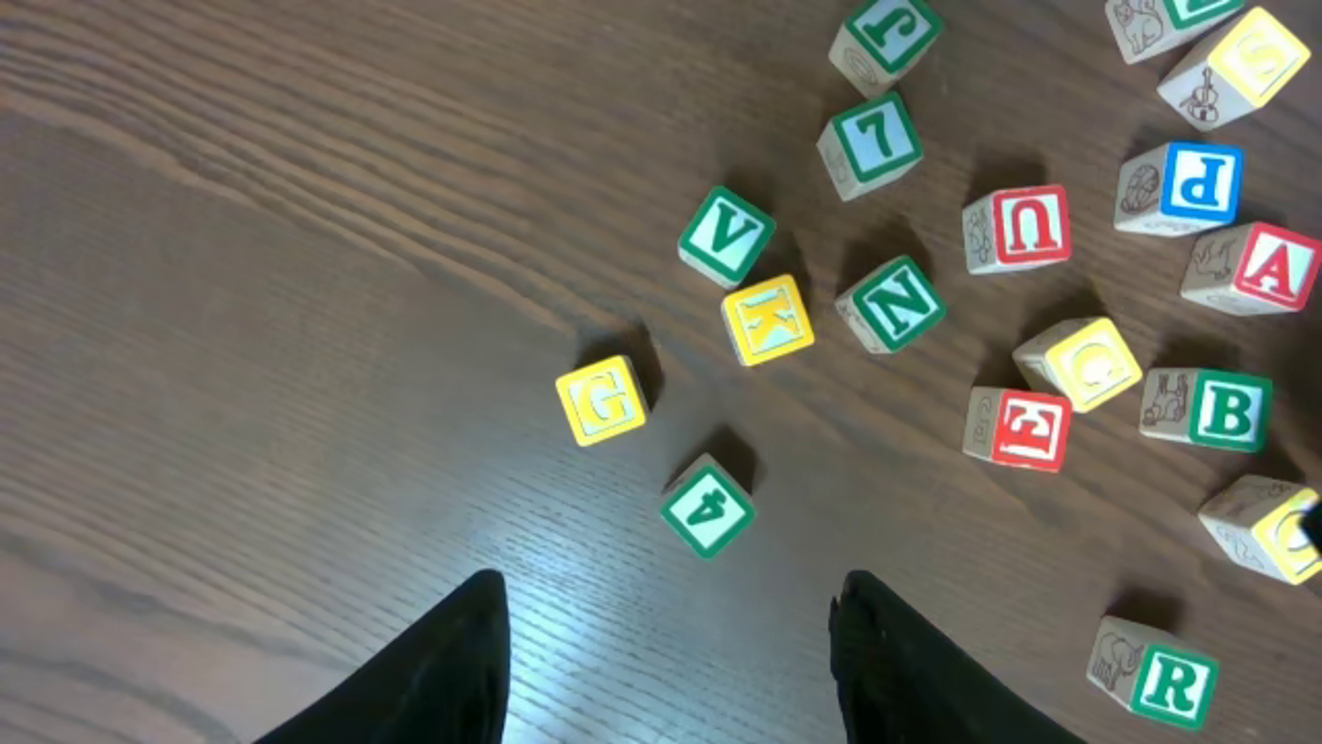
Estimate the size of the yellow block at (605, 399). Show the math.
Real size ≈ 3.1 cm
Opposite edges: (566, 414), (637, 388)
Size in the image = √((637 − 566)² + (414 − 388)²) = 76 px
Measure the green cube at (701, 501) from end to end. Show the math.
Real size ≈ 3.3 cm
Opposite edges: (678, 478), (735, 535)
Size in the image = √((735 − 678)² + (535 − 478)²) = 81 px
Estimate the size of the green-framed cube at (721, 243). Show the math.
Real size ≈ 3.4 cm
Opposite edges: (702, 273), (749, 203)
Size in the image = √((749 − 702)² + (273 − 203)²) = 84 px
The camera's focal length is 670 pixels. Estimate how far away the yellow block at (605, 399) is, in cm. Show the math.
Distance = focal length × real size / size in the image = 670 × 3.1 / 76 = 27.3 cm
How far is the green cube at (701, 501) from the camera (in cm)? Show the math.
Distance = focal length × real size / size in the image = 670 × 3.3 / 81 = 27.3 cm
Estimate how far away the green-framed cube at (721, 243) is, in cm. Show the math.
Distance = focal length × real size / size in the image = 670 × 3.4 / 84 = 27.1 cm
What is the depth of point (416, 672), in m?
0.065
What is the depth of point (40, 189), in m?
0.313
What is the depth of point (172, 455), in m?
0.313
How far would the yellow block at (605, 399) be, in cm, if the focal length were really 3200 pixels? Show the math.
Distance = focal length × real size / size in the image = 3200 × 3.1 / 76 = 130.5 cm
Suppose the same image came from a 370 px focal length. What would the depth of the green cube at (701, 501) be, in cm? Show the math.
Distance = focal length × real size / size in the image = 370 × 3.3 / 81 = 15.1 cm
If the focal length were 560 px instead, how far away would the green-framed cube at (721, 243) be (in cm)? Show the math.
Distance = focal length × real size / size in the image = 560 × 3.4 / 84 = 22.7 cm
